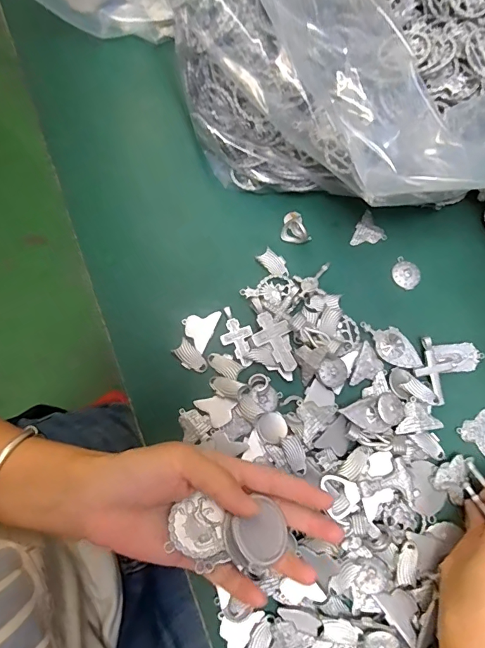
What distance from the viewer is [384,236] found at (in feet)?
1.21

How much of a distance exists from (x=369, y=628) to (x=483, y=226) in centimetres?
32.5

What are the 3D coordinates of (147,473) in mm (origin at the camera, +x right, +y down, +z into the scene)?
(-55, 86, 248)

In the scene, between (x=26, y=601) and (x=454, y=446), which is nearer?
(x=26, y=601)

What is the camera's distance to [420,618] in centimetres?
29.4

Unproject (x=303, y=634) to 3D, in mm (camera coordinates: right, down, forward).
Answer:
(42, 215, 297)

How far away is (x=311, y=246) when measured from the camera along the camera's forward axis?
36.4cm

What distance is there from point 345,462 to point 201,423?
0.366 ft

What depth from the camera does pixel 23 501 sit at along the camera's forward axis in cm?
26.2

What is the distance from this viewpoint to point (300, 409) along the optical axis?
32.6 centimetres

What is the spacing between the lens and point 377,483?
0.31 meters

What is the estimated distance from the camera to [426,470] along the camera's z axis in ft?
1.06

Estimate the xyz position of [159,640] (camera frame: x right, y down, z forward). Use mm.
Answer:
(-75, 288, 389)

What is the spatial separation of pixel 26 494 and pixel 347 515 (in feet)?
0.69

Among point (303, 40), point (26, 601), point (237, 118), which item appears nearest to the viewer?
point (26, 601)

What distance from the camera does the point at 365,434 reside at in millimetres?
325

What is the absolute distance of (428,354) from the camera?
0.34m

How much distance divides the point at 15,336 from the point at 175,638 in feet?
2.79

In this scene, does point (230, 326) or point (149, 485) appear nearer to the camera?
point (149, 485)

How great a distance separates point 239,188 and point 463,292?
0.686 feet

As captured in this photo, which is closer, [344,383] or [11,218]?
[344,383]

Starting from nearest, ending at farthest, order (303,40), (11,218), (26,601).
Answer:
(26,601) < (303,40) < (11,218)

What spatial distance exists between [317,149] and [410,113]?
0.07 metres
